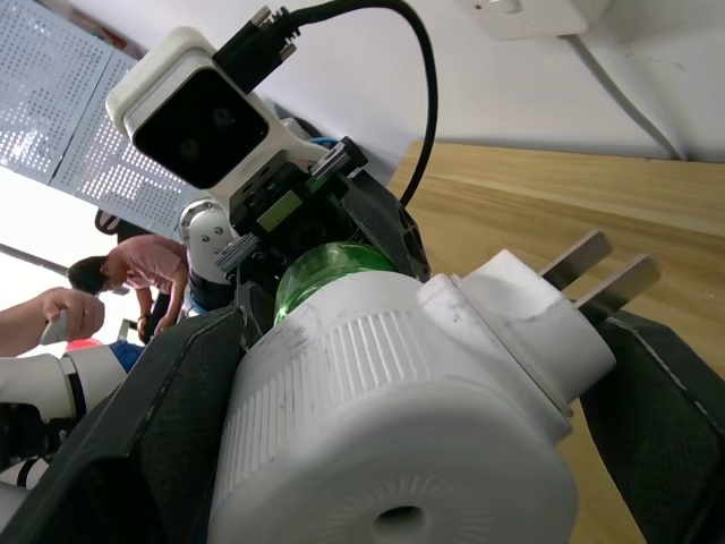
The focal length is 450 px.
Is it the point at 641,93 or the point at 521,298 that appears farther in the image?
the point at 641,93

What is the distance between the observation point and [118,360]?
0.330 meters

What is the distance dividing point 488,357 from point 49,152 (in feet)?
4.622

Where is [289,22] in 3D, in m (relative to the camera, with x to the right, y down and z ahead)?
(-0.027, -0.090, 0.159)

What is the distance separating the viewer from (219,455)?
7.2cm

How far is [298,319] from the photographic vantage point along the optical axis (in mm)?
84

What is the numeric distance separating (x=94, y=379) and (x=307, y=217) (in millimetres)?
235

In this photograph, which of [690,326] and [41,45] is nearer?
[690,326]

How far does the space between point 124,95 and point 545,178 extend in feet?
1.398

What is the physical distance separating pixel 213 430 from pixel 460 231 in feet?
1.646

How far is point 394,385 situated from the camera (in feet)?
0.201

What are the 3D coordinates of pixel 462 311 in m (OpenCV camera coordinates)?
(0.016, 0.007, 0.073)

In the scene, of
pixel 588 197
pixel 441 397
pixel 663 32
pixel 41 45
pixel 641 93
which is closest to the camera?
pixel 441 397

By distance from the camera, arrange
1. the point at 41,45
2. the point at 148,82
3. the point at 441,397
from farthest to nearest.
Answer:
1. the point at 41,45
2. the point at 148,82
3. the point at 441,397

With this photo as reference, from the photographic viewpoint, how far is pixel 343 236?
0.187 meters

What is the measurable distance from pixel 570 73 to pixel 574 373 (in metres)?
0.339

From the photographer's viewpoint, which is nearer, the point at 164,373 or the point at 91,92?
the point at 164,373

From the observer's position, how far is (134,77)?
15.9 cm

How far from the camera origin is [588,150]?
0.446 metres

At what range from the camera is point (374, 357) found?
66 millimetres

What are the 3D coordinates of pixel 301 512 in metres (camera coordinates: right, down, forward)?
(-0.009, 0.034, 0.062)

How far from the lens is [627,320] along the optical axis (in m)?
0.076

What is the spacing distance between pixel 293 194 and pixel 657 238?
30.9 cm
